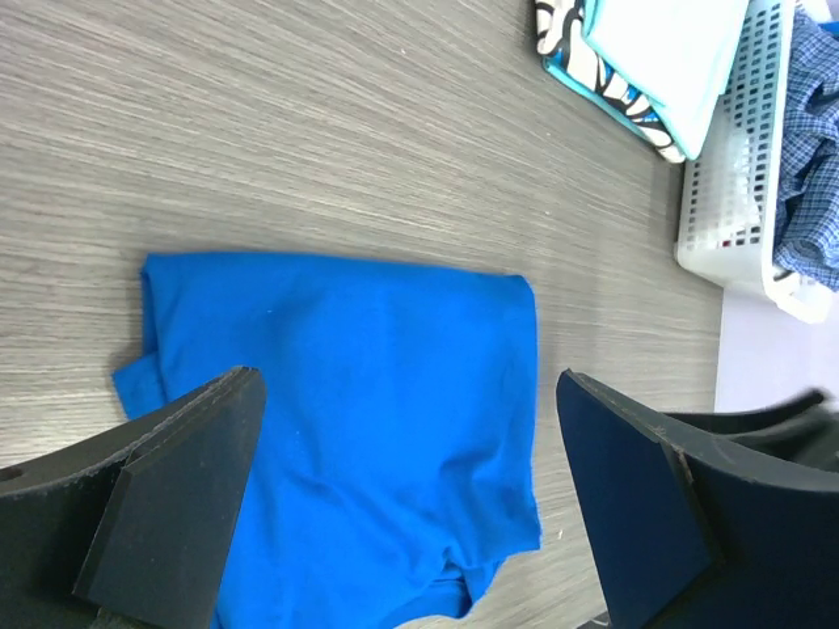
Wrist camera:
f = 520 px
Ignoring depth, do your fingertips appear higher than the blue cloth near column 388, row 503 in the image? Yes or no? Yes.
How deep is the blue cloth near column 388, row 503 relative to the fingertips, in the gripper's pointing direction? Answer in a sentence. The axial distance from the jaws to the blue cloth near column 388, row 503 is 2.1 cm.
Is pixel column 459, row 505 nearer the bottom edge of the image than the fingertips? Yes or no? Yes.
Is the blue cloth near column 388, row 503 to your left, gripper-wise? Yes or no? yes
